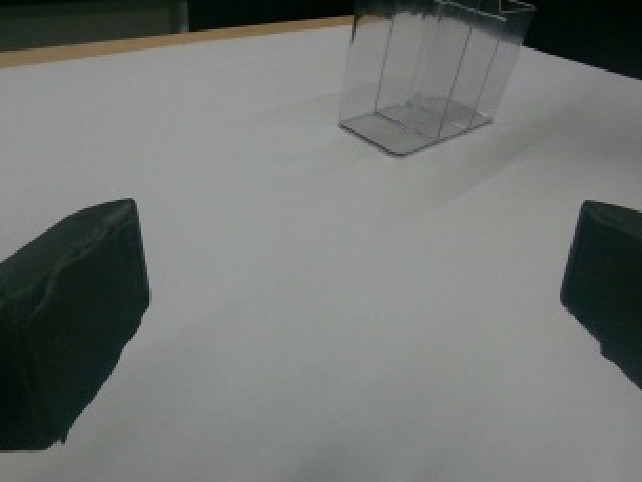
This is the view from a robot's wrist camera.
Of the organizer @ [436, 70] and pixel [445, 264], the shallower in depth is pixel [445, 264].
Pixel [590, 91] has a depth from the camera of 46.9 centimetres.
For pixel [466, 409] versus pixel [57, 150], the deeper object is pixel [57, 150].
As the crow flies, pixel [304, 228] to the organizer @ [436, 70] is 13.2 centimetres.
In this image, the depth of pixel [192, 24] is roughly 163.1 centimetres.
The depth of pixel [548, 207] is 27.6 centimetres.
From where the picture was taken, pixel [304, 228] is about 23.2 centimetres away.
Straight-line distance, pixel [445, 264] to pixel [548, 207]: 10.0 centimetres.
